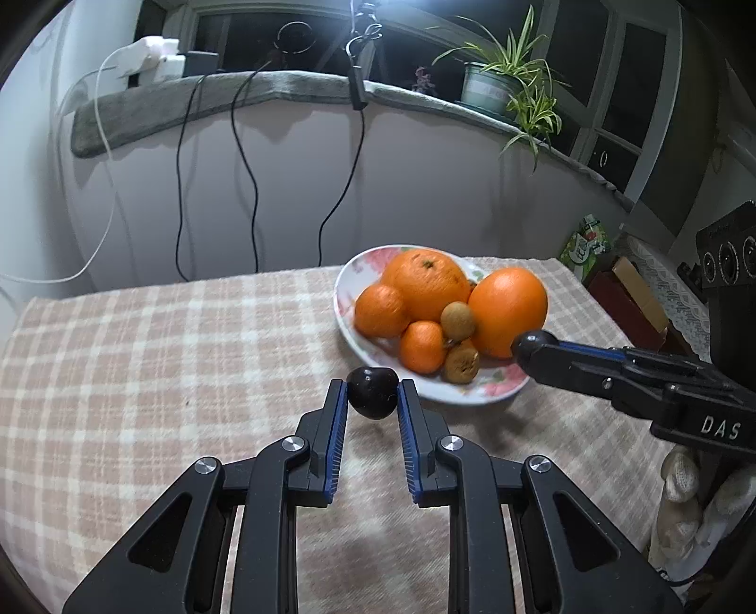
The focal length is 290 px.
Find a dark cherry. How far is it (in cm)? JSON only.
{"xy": [371, 387], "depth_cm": 11.6}
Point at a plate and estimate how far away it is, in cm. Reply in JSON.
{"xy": [500, 380], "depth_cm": 19.6}
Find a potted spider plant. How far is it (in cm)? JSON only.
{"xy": [484, 90], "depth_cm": 41.6}
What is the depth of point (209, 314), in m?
0.215
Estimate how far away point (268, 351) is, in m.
0.205
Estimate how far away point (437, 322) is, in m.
0.210
